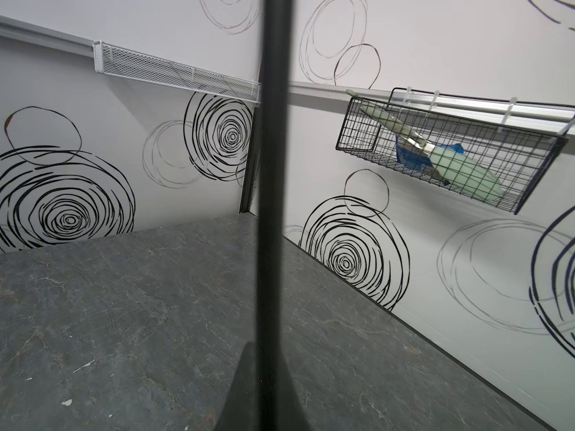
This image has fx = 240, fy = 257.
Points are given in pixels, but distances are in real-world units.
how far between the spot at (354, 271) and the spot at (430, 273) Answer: 176 mm
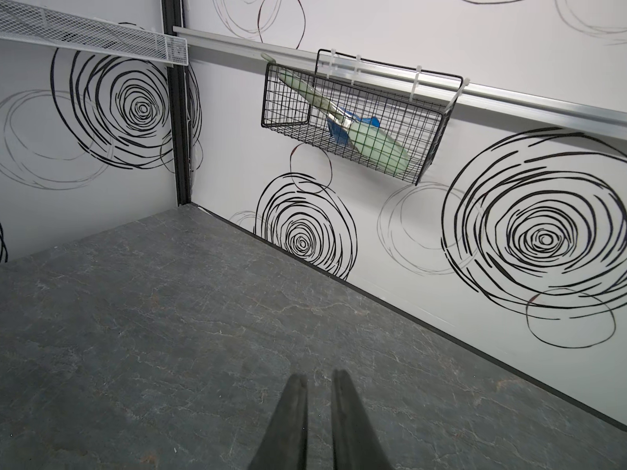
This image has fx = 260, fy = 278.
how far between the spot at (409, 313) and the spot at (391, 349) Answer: 143 mm
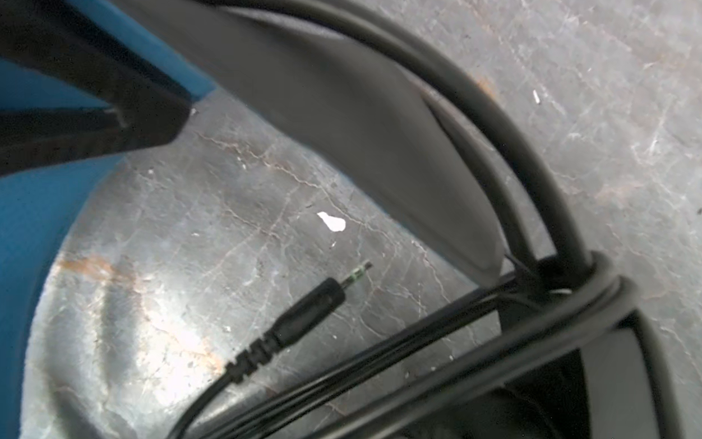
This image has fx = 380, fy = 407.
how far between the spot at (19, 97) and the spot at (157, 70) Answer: 27 mm
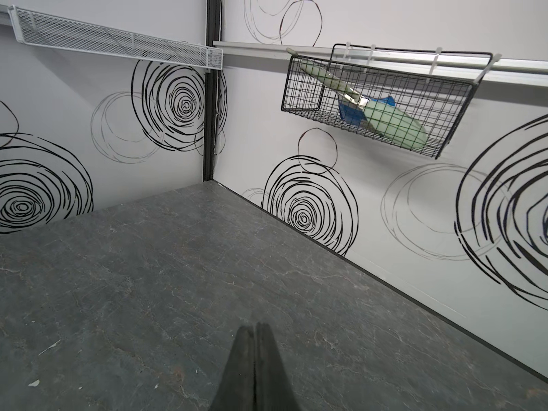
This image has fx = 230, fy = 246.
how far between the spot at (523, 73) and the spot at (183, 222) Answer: 686 mm
